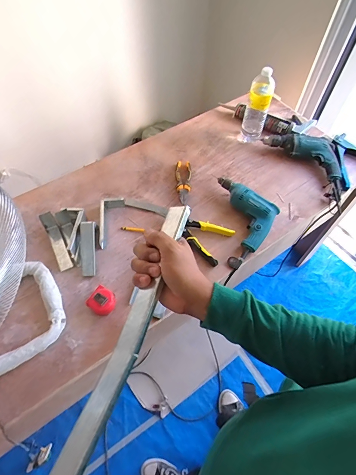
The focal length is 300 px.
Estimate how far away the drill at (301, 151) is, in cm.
104.2
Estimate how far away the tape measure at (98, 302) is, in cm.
76.7
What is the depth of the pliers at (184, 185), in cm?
99.3
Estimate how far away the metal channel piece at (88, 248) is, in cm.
83.5
